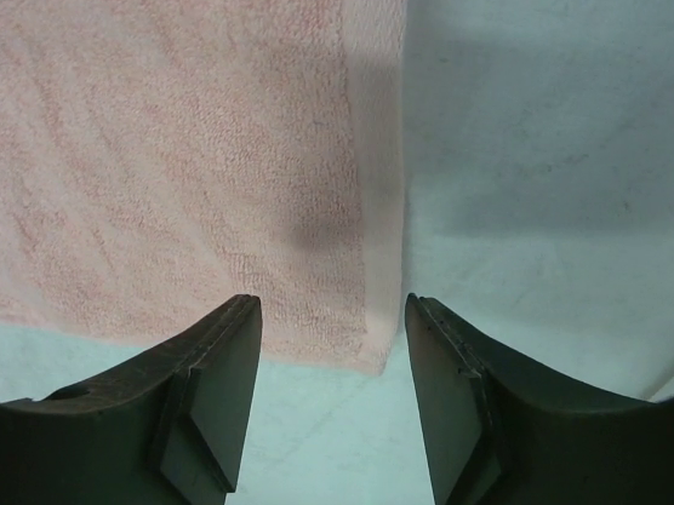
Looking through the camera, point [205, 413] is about 4in away.
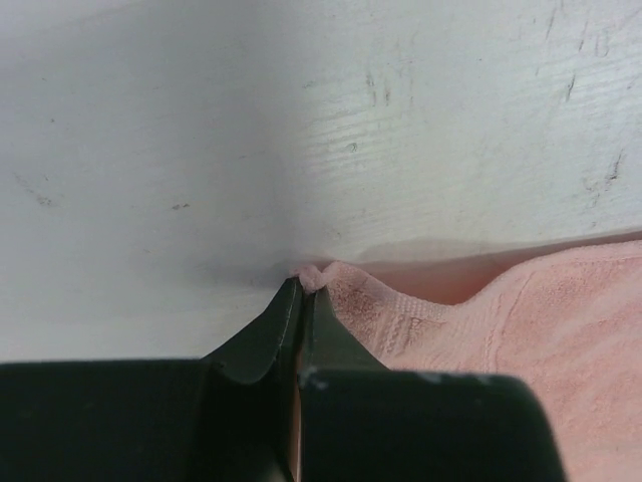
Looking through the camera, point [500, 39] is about 4in away.
